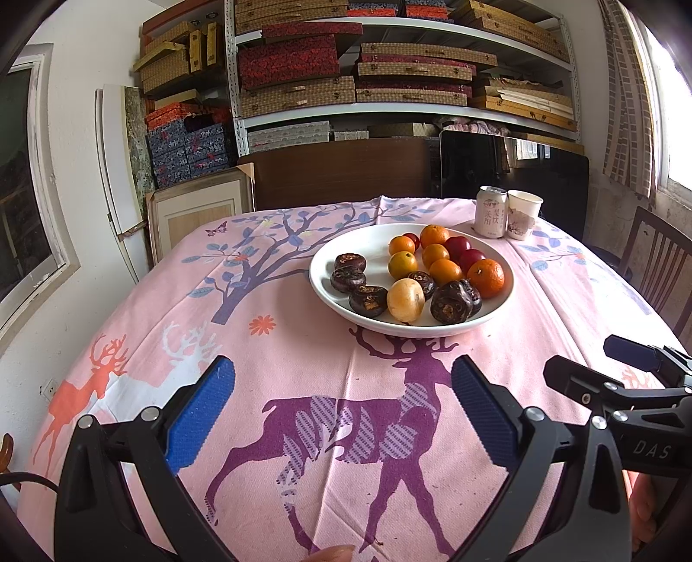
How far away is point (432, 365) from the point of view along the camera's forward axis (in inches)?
8.71

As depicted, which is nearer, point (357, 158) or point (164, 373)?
point (164, 373)

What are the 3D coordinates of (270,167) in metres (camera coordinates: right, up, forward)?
(-0.333, 0.538, 1.113)

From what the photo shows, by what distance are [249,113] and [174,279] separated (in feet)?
3.245

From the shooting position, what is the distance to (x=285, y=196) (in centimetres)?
116.0

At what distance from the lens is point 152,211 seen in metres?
1.115

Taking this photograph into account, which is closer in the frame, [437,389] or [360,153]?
[437,389]

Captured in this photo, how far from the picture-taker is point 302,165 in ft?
3.635

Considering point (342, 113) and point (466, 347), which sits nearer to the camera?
point (466, 347)

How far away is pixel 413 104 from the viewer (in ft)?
3.202

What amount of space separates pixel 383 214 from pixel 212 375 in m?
0.514

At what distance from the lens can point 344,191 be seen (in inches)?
45.27

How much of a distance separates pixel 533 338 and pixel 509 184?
1112 mm

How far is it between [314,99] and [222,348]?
1123 mm

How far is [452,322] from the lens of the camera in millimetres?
237

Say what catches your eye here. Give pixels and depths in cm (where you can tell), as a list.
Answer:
- wooden chair (658, 264)
- drink can (490, 212): 41.3 cm
- paper cup (523, 214): 38.8 cm
- white oval bowl (329, 298)

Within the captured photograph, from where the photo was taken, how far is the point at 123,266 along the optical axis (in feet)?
3.347

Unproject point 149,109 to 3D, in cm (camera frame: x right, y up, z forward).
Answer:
(-110.0, 100.1, 96.0)
